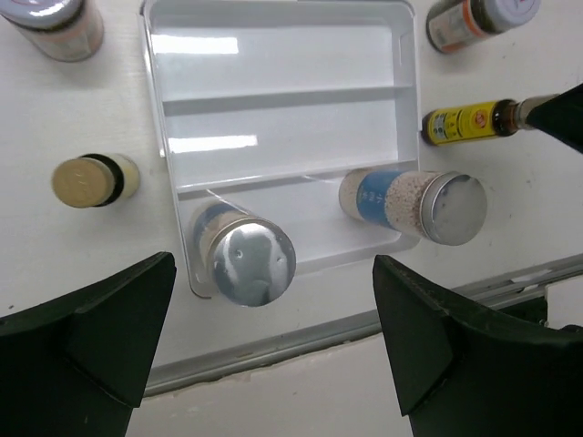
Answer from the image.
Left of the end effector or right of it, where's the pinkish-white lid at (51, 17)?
left
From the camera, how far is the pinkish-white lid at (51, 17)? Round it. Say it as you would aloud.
twenty-three centimetres
